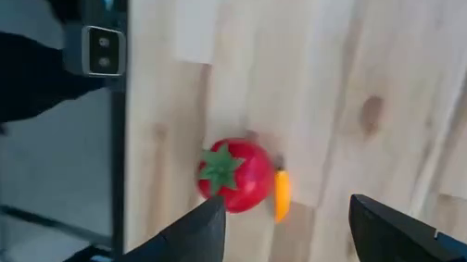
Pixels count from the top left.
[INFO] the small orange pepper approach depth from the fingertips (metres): 0.167
